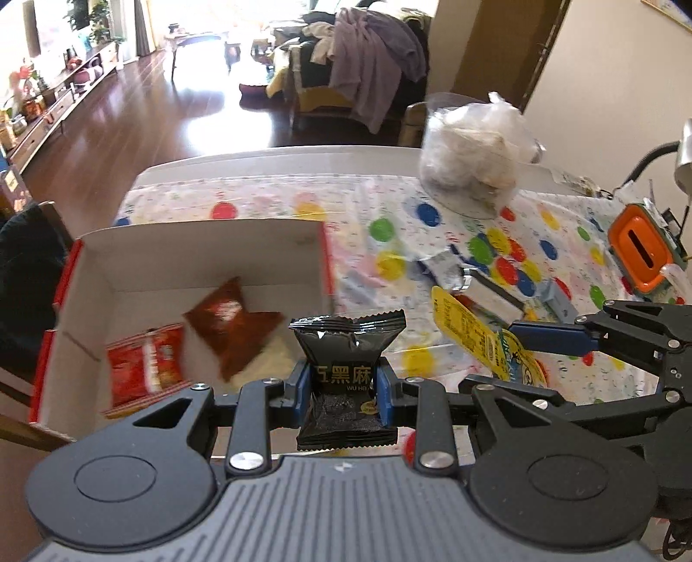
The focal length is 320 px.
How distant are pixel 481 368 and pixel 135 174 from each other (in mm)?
2038

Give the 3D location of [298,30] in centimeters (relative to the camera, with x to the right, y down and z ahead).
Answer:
(-30.9, -181.4, 172.7)

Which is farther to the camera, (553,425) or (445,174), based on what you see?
(445,174)

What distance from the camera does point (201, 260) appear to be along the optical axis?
33.2cm

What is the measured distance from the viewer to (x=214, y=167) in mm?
508

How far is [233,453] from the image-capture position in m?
0.062

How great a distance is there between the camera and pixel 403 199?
0.518m

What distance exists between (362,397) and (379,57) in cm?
187.4

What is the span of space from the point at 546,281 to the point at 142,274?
59.2cm

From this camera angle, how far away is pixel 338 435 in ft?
0.456

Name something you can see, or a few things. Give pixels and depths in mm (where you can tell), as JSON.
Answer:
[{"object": "box", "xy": [207, 255], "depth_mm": 329}, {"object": "silvery wrapper", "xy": [445, 270], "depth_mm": 424}, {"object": "red packet", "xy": [145, 367], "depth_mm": 270}, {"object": "clear bag", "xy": [473, 151]}, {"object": "black packet", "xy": [346, 380], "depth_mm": 143}, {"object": "spotted tablecloth", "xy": [389, 229], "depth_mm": 472}]

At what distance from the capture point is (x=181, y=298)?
0.358 meters

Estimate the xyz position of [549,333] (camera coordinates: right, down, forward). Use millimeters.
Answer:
(121, 27, 161)

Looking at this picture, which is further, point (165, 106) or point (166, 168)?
point (165, 106)

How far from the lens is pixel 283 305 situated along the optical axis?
1.227 feet

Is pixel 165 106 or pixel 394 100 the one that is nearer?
pixel 394 100

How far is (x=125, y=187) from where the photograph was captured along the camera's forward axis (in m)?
1.517

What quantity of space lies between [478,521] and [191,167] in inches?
23.67
